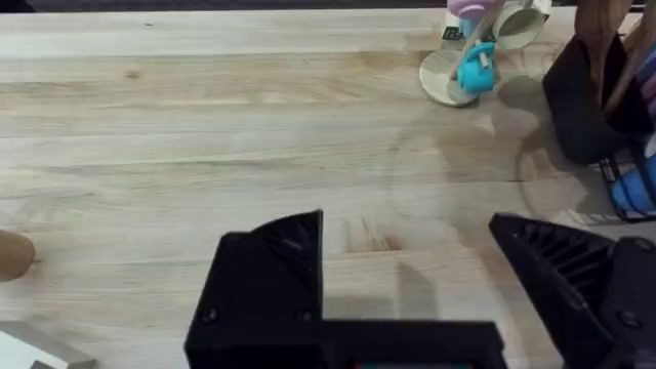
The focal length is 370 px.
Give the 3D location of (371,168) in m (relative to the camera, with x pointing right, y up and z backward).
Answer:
(0.067, 0.028, -0.533)

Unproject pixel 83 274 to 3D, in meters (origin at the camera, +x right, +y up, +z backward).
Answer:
(-0.305, -0.108, -0.471)

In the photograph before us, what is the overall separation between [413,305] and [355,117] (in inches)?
10.98

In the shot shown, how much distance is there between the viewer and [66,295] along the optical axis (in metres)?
0.46

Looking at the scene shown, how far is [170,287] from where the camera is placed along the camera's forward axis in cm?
46.9

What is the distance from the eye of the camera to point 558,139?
559 millimetres

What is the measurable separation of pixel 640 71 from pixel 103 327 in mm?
760

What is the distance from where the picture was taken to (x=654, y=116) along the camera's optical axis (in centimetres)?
49.1

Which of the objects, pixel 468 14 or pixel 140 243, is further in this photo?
pixel 140 243

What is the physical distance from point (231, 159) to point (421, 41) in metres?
0.36

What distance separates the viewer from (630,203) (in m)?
0.49

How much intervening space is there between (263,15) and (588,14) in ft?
1.50

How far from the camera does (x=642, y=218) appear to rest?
0.52m

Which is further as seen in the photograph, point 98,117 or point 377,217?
point 98,117

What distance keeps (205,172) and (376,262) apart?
26.6 centimetres

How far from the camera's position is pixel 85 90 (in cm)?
56.2

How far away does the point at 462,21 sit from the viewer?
50.9 centimetres

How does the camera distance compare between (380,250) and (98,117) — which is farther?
(98,117)

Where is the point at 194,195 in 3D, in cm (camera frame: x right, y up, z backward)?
(-17.9, -1.0, -51.1)

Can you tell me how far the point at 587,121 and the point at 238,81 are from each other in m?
0.48

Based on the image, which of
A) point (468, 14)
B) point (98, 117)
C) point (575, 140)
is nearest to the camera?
point (468, 14)

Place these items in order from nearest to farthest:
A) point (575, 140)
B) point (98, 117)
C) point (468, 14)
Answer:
point (468, 14) < point (575, 140) < point (98, 117)

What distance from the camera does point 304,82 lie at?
22.83 inches
